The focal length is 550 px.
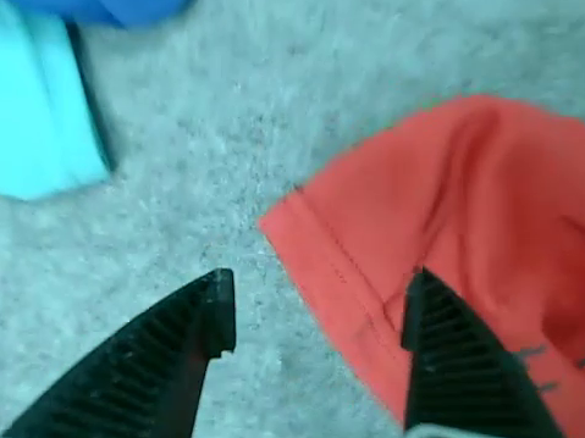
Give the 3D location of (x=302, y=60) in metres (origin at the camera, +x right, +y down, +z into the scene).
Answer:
(0.003, -0.052, 0.179)

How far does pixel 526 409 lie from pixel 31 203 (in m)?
0.156

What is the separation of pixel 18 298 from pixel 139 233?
0.046 metres

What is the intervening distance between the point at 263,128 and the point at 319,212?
3.3 centimetres

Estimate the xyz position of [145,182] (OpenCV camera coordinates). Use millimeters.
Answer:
(-49, -12, 181)

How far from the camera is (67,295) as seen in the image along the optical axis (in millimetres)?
185

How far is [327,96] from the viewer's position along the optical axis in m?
0.181

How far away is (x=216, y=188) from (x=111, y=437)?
4.34 inches

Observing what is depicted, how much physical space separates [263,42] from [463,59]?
6.5cm

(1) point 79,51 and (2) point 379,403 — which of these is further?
(2) point 379,403

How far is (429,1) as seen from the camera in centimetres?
17.9

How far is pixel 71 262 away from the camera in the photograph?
183 millimetres

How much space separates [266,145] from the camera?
0.596 feet

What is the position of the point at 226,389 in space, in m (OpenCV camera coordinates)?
(-0.023, 0.059, 0.194)

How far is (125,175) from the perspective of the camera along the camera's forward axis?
18.0cm

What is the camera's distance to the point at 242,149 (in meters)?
0.181

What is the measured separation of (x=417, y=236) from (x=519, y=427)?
0.096 m

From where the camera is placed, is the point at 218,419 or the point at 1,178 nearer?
the point at 1,178

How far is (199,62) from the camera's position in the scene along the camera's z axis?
0.176 meters

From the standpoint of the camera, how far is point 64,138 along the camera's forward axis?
17.0 centimetres
